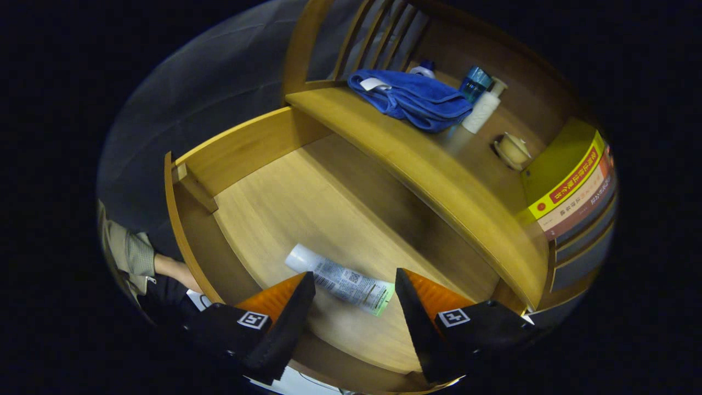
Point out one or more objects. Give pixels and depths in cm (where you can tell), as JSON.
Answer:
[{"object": "white cylinder bottle", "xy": [481, 112], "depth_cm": 27.6}, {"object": "blue-capped container", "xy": [475, 83]}, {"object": "white tube", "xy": [339, 280], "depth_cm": 20.5}]

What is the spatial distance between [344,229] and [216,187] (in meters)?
0.23

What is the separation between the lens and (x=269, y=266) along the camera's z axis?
203 millimetres

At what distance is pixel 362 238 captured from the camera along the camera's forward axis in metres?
0.25

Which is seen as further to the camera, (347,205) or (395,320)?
(347,205)

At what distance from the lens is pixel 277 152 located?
0.29 metres

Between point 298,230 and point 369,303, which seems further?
point 298,230

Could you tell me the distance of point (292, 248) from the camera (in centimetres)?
22.4

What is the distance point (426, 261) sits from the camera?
0.25 m

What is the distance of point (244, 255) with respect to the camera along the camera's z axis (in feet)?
0.66

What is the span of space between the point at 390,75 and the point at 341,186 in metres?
0.24

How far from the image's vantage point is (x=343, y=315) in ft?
0.62

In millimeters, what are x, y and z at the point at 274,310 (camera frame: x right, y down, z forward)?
(-48, 71, 79)

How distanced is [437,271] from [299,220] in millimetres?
230

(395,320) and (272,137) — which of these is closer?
(395,320)

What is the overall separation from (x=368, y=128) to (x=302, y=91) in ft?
0.51

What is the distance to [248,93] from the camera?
17.17 inches

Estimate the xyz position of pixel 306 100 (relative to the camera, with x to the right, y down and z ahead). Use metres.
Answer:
(-0.077, -0.184, 0.223)
